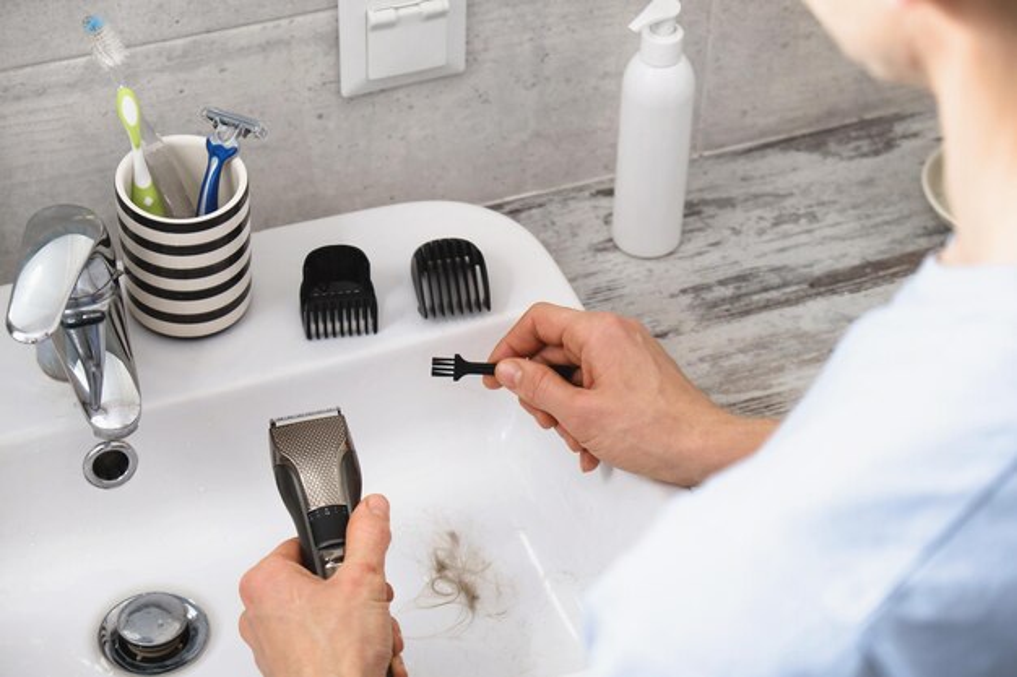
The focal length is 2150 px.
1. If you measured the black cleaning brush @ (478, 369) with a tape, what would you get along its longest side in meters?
Approx. 0.08 m.
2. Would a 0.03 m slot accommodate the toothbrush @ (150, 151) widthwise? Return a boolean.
True
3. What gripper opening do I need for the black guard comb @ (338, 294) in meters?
Approx. 0.04 m.
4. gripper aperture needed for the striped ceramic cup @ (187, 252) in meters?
Approx. 0.07 m.
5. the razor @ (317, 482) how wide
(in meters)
Approx. 0.04 m.
